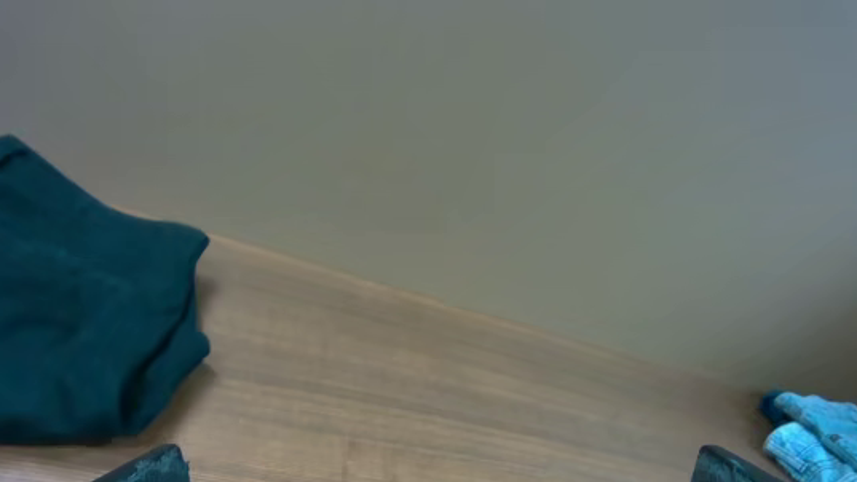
remaining gripper advance to the black fabric at pixel (x=69, y=342) = 197 mm
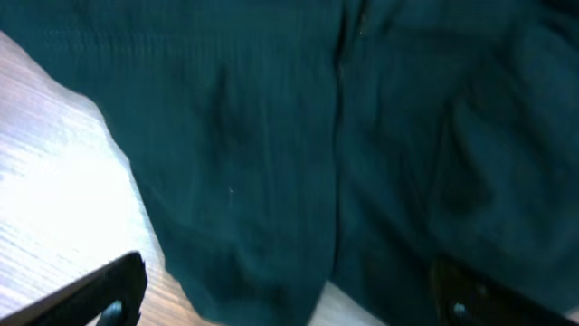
remaining gripper advance to the black fabric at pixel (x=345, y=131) = 135 mm
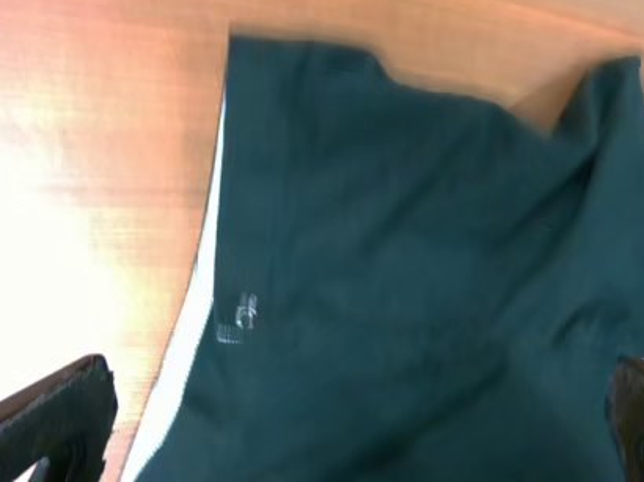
remaining gripper advance to the black fabric at pixel (x=467, y=255) = 273 mm
